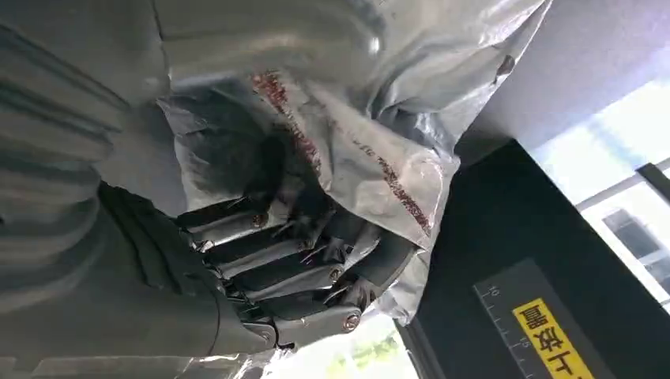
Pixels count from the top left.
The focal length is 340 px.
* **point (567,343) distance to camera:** 24.9 centimeters
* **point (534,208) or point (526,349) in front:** point (526,349)
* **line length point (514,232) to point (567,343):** 9.2 centimeters
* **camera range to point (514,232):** 29.8 centimeters
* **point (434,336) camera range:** 29.3 centimeters
